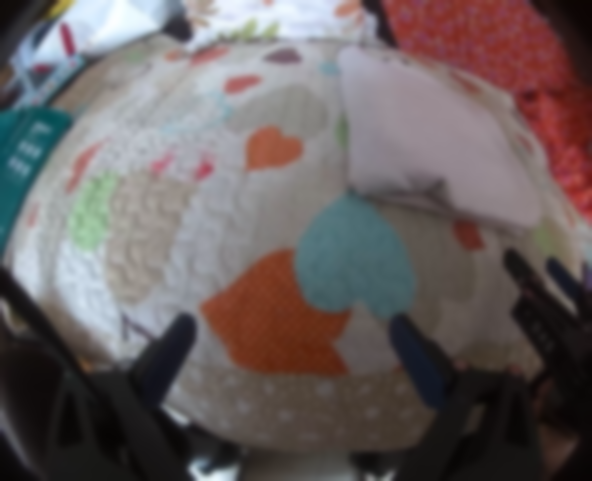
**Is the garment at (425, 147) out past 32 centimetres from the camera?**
No.

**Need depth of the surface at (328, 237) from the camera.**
Approx. 15.3 centimetres.

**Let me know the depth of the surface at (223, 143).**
Approx. 19.9 centimetres.

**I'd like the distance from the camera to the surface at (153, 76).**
Approx. 28.8 centimetres.

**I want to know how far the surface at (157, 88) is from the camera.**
Approx. 25.8 centimetres.

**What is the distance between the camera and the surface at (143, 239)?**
Approx. 15.5 centimetres.

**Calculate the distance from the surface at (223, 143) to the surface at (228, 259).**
Approx. 12.3 centimetres.

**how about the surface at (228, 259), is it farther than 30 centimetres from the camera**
No.

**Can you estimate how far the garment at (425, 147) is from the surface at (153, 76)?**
Approx. 48.2 centimetres.

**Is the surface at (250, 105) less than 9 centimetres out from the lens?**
No.

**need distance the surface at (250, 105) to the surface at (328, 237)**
Approx. 19.4 centimetres.

